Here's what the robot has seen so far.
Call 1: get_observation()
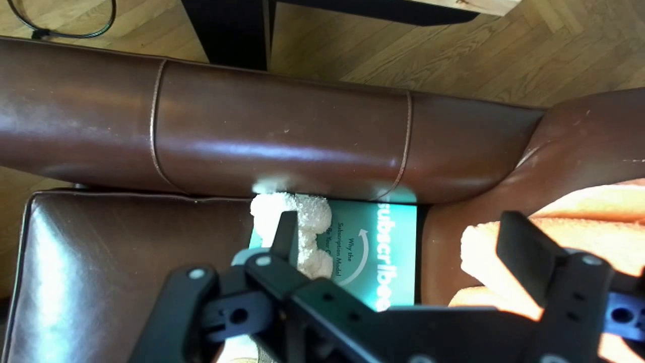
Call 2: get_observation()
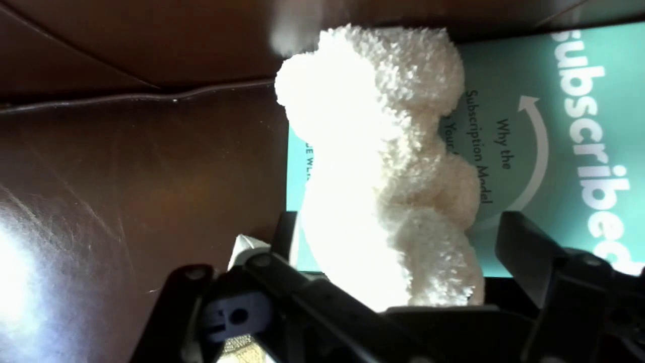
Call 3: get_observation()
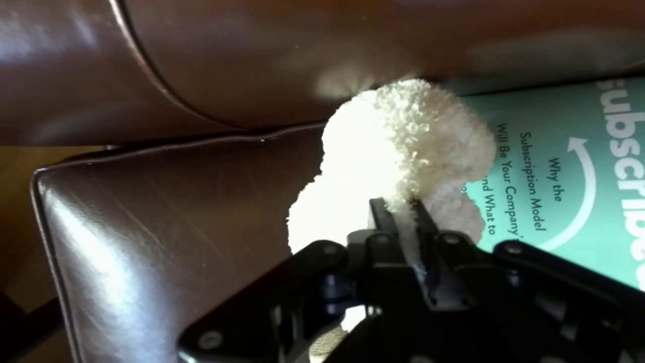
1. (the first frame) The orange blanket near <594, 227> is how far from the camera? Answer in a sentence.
Measured from the camera, the orange blanket near <594, 227> is 30.9 centimeters away.
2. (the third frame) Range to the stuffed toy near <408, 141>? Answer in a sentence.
Seen from the camera, the stuffed toy near <408, 141> lies at a depth of 17.1 centimeters.
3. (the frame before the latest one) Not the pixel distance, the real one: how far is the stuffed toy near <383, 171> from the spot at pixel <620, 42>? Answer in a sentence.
As the crow flies, the stuffed toy near <383, 171> to the spot at pixel <620, 42> is 18.0 centimeters.
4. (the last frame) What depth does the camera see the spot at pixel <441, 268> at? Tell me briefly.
The spot at pixel <441, 268> sits 11.5 centimeters from the camera.
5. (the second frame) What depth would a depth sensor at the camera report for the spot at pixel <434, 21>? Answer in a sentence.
The spot at pixel <434, 21> appears at a camera distance of 20.3 centimeters.
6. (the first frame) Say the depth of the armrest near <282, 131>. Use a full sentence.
The distance between the camera and the armrest near <282, 131> comes out to 39.9 centimeters.
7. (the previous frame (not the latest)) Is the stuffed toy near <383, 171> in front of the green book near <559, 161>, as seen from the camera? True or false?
true
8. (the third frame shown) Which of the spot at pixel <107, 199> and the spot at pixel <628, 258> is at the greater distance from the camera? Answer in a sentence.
Of the spot at pixel <107, 199> and the spot at pixel <628, 258>, the more remote from the camera is the spot at pixel <107, 199>.
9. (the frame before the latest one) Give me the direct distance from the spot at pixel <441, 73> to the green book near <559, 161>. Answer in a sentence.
The vector from the spot at pixel <441, 73> to the green book near <559, 161> has a length of 9.9 centimeters.
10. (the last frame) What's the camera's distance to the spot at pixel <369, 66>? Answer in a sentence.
From where the picture was taken, the spot at pixel <369, 66> is about 19.5 centimeters away.
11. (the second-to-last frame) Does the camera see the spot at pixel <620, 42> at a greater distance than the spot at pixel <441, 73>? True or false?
true
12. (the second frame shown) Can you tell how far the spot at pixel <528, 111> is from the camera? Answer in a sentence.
The spot at pixel <528, 111> lies at roughly 23.3 centimeters from the camera.
